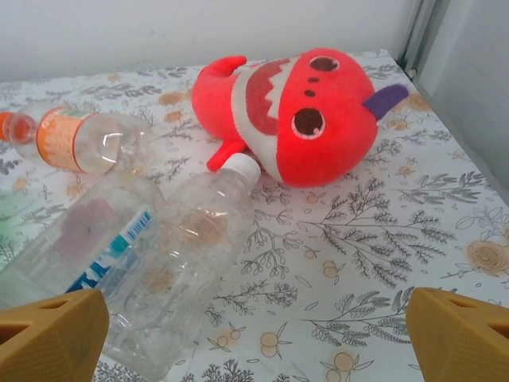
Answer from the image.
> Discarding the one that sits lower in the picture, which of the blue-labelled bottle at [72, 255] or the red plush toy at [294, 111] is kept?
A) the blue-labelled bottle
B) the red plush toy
B
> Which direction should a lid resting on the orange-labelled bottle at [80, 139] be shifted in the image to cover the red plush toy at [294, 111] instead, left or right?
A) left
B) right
B
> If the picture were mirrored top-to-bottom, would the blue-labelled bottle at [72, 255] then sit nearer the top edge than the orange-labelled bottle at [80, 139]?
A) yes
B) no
A
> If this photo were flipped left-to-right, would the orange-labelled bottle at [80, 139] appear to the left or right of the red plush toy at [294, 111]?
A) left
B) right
B
